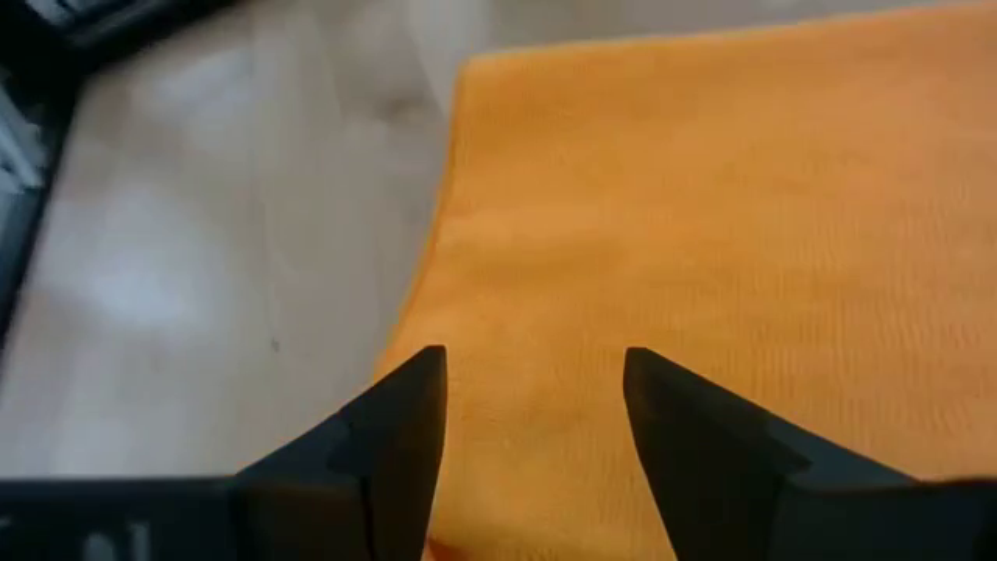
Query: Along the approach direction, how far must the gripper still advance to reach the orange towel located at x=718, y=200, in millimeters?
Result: About 75 millimeters along the axis.
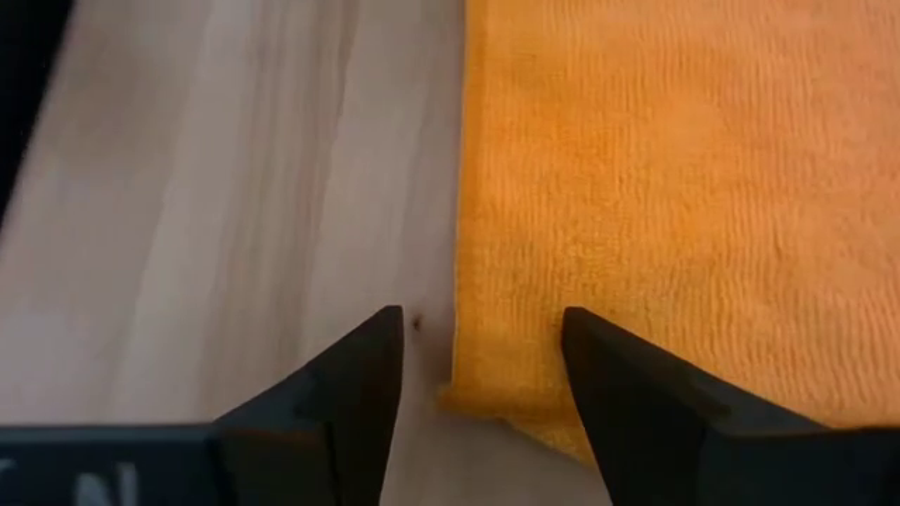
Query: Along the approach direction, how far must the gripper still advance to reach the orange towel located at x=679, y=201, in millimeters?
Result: About 18 millimeters along the axis.
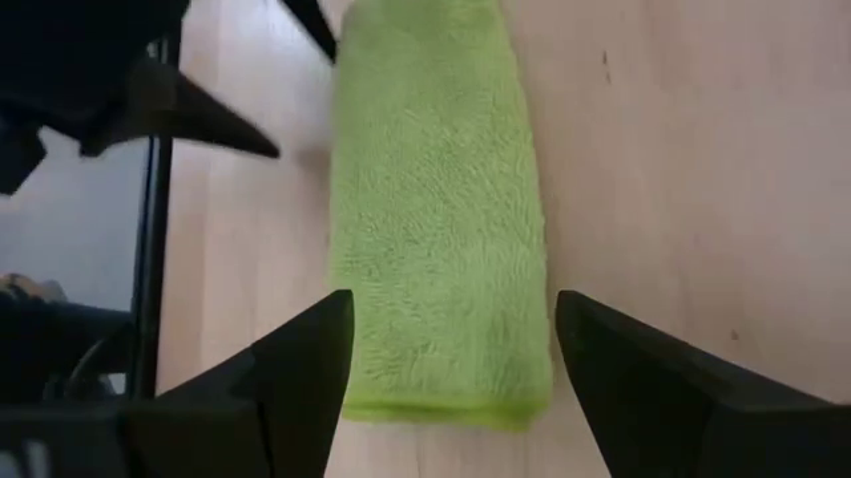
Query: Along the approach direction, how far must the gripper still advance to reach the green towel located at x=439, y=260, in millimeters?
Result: About 46 millimeters along the axis.
